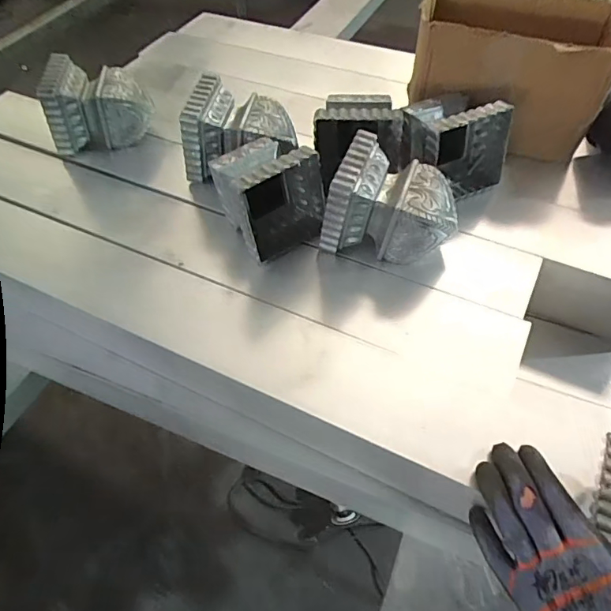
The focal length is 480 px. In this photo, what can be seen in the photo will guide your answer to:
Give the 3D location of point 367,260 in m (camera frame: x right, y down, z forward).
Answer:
(0.074, -0.053, 0.576)

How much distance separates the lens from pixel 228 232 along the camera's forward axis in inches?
24.60

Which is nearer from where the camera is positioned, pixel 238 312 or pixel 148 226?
pixel 238 312

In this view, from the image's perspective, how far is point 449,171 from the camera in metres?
0.64

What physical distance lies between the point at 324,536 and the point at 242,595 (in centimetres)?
22.1

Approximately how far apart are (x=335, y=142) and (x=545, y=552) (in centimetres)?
48.1

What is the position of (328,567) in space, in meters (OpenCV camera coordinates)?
(0.054, 0.603, 1.104)

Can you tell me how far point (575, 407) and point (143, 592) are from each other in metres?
1.06

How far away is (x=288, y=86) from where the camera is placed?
819 mm

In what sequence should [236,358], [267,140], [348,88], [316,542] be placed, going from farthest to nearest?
[316,542] > [348,88] > [267,140] > [236,358]

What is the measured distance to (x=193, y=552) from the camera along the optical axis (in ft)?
3.67

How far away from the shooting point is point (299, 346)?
510 millimetres

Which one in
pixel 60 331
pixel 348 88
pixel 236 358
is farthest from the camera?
pixel 348 88

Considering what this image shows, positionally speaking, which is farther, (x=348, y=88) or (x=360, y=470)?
(x=348, y=88)

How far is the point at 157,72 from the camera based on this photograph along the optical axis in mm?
893

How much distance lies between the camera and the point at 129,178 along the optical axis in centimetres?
70.7

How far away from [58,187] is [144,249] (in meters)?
0.20

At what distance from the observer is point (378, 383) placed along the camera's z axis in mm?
490

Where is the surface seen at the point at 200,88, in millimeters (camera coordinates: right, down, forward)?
(-138, -286, 633)

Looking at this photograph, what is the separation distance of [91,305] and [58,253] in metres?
0.12

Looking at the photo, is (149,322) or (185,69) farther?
(185,69)

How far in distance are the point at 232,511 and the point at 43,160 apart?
897 millimetres

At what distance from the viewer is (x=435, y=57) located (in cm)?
60.1
